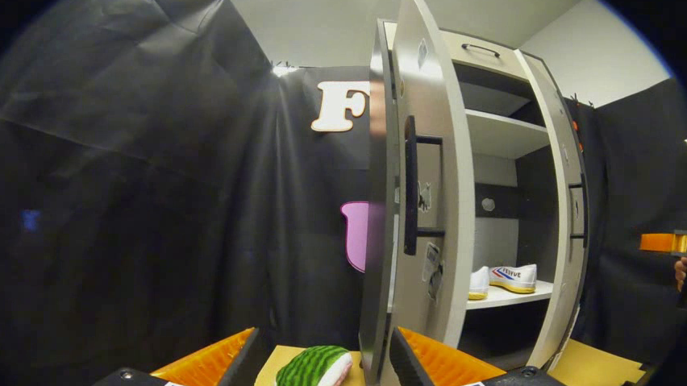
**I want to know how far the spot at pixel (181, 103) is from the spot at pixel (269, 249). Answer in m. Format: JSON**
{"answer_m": 0.674}

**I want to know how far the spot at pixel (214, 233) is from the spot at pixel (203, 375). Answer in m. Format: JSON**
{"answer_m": 0.623}

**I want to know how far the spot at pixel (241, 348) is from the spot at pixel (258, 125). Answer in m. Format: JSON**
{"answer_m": 0.918}

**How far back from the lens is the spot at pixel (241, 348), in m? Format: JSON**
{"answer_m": 0.103}

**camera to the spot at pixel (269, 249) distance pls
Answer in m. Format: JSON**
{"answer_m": 0.923}

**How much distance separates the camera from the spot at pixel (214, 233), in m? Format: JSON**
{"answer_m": 0.622}

